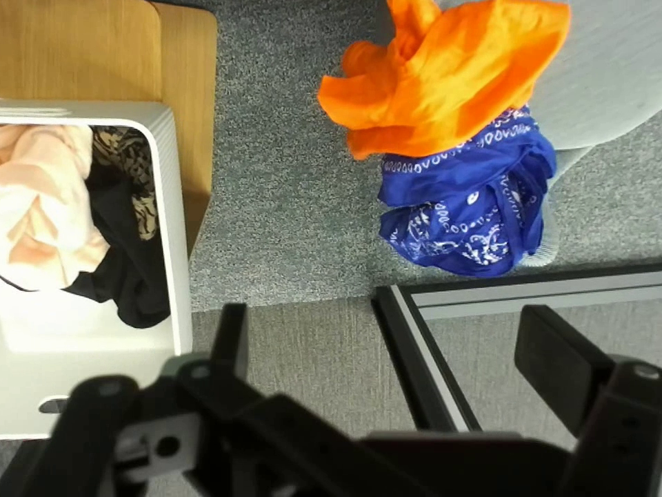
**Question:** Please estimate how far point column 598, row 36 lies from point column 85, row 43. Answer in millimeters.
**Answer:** 737 millimeters

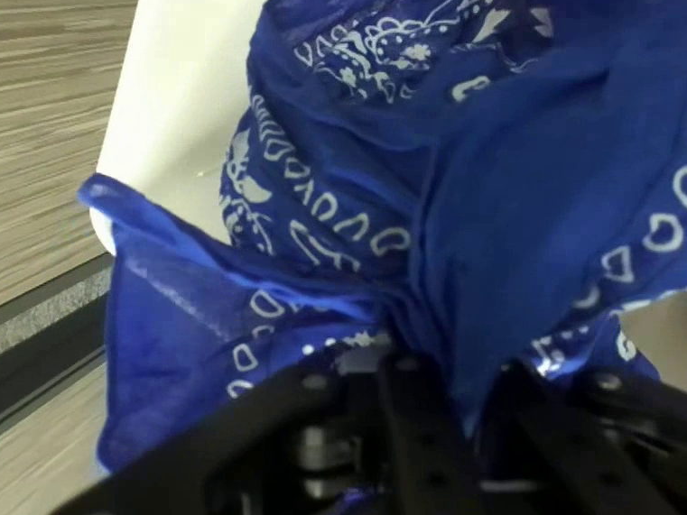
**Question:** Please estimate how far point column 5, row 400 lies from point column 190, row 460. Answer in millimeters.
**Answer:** 1098 millimeters

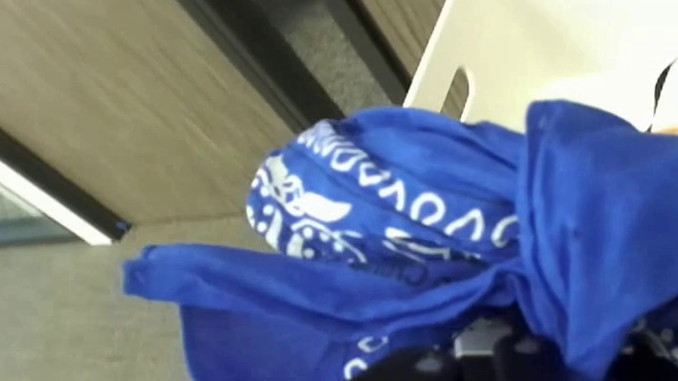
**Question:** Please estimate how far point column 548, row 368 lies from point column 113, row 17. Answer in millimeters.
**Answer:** 1488 millimeters

